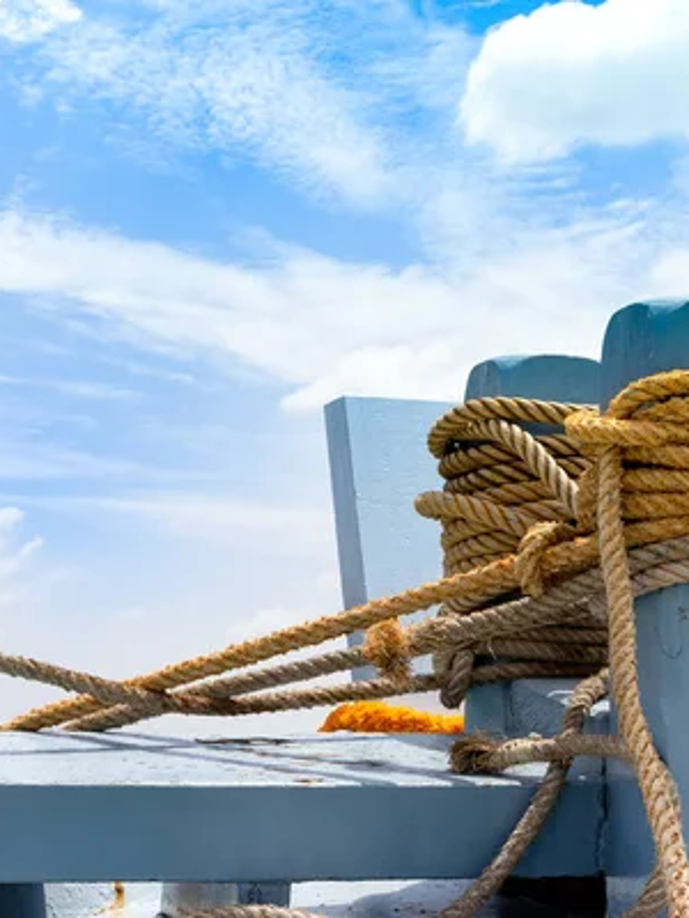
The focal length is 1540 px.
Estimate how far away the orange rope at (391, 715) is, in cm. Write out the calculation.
Edge pixels: (326, 716), (463, 718)
Actual size ≈ 33.6 cm
Apparent size = √((463 - 326)² + (718 - 716)²) = 137 px
Depth = focal length × actual size / apparent size = 1540 × 33.6 / 137 = 377.7 cm
